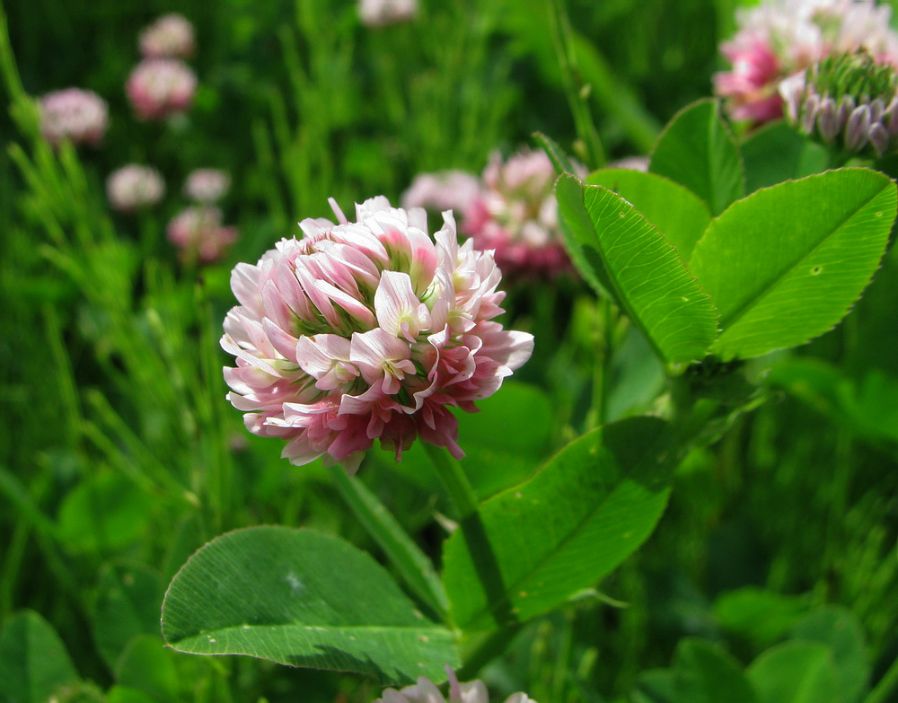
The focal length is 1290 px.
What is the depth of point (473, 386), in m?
0.095
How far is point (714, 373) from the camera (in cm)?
10.6
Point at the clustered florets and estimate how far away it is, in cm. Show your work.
Pixel: (367, 334)
Edges: (224, 372), (499, 302)
Span in the image = sqrt((499 - 224)^2 + (372 - 302)^2) = 284 px
Actual span: about 2.1 cm
Distance = focal length * actual span / span in the image = 1290 * 2.1 / 284 = 9.5 cm
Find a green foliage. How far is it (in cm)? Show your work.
Pixel: (300, 608)
Edges: (173, 581), (451, 640)
Span in the image = sqrt((451 - 173)^2 + (640 - 581)^2) = 284 px
Actual span: about 2.2 cm
Distance = focal length * actual span / span in the image = 1290 * 2.2 / 284 = 10.0 cm
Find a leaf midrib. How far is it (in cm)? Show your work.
Pixel: (787, 272)
Edges: (717, 338), (884, 188)
Span in the image = sqrt((884 - 717)^2 + (338 - 188)^2) = 224 px
Actual span: about 1.9 cm
Distance = focal length * actual span / span in the image = 1290 * 1.9 / 224 = 10.9 cm
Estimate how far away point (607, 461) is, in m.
0.100
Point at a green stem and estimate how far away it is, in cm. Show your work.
Pixel: (392, 540)
Edges: (333, 467), (444, 618)
Span in the image = sqrt((444 - 333)^2 + (618 - 467)^2) = 187 px
Actual span: about 1.6 cm
Distance = focal length * actual span / span in the image = 1290 * 1.6 / 187 = 11.0 cm
